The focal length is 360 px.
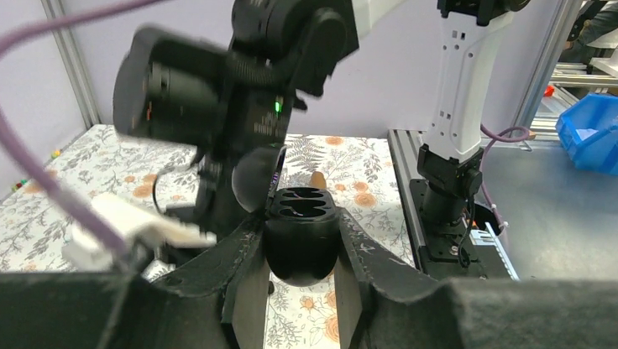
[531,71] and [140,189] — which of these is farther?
[531,71]

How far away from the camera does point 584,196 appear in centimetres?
67.3

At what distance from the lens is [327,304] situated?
47.4 centimetres

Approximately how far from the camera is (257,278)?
9.5cm

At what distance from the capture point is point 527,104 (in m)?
0.797

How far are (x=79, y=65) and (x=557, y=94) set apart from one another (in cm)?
131.5

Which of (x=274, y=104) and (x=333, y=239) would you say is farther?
(x=274, y=104)

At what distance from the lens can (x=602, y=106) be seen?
0.789 metres

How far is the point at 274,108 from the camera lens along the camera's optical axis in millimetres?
253

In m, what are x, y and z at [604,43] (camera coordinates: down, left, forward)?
(-0.448, -1.008, 1.218)

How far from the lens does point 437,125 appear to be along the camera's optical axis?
0.494m

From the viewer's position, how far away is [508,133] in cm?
84.8

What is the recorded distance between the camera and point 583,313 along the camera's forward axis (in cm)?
3.3

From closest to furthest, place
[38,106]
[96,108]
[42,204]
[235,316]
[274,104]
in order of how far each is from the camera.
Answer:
1. [235,316]
2. [274,104]
3. [42,204]
4. [38,106]
5. [96,108]

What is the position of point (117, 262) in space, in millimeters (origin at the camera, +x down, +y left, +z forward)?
(47, 103, 192)

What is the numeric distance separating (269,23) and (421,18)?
59.7cm

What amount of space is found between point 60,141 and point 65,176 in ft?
0.522

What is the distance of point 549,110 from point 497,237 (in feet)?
1.955

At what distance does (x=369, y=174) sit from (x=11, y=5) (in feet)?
2.431

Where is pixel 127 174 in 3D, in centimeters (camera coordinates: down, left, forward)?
(-0.1, 35.7, 70.2)

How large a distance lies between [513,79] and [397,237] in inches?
18.95

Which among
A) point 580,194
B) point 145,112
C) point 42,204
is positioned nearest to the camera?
point 145,112

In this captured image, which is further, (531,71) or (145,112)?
(531,71)
